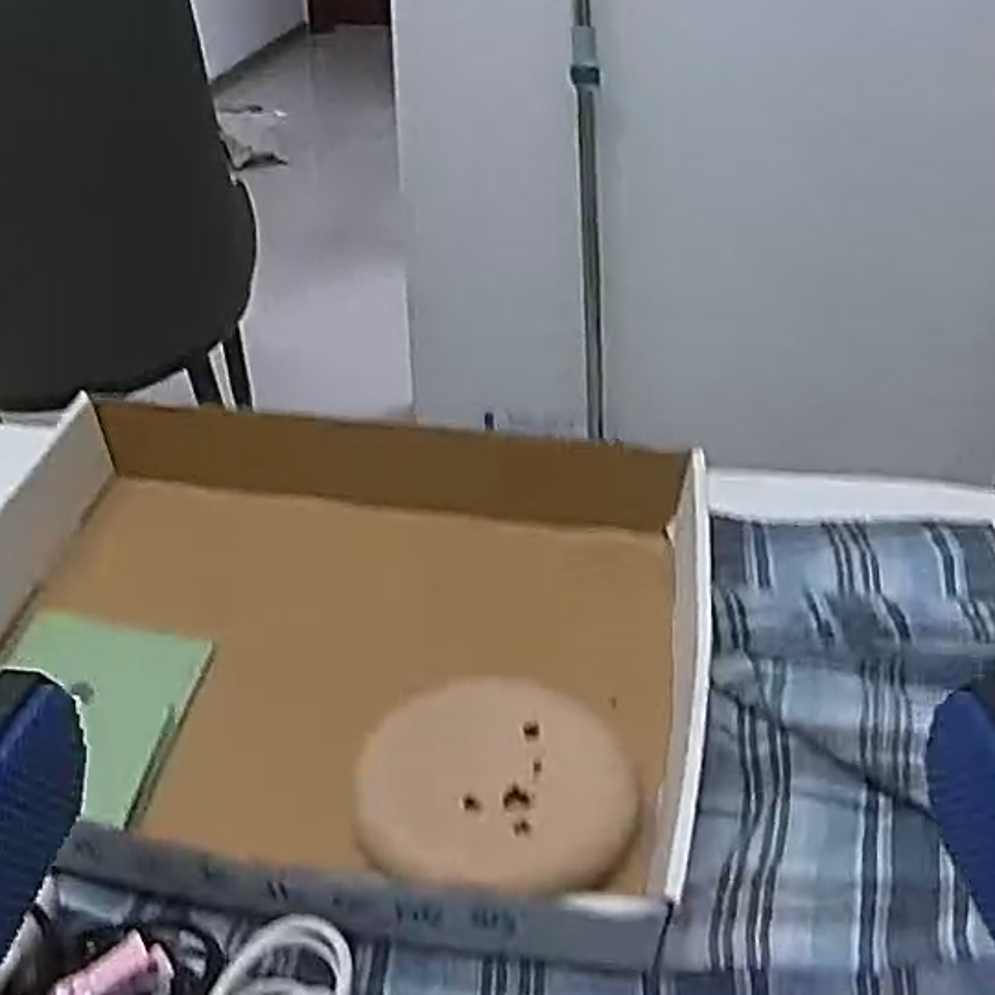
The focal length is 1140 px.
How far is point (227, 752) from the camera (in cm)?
33.2
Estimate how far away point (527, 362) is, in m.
1.559
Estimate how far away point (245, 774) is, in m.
0.325
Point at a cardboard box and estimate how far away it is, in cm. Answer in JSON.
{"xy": [351, 568], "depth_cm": 40.2}
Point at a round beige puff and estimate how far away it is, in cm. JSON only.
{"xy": [494, 784], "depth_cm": 30.5}
